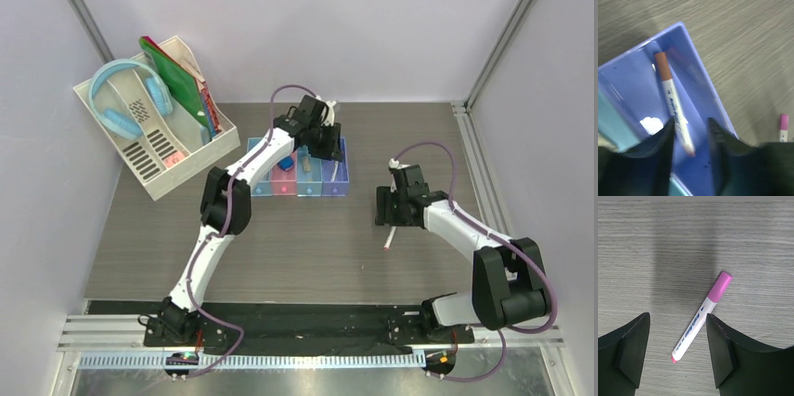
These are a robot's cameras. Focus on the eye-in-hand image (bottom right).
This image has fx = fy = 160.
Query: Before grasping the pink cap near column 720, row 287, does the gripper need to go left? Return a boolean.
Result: False
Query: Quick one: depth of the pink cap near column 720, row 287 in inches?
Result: 6.2 inches, roughly.
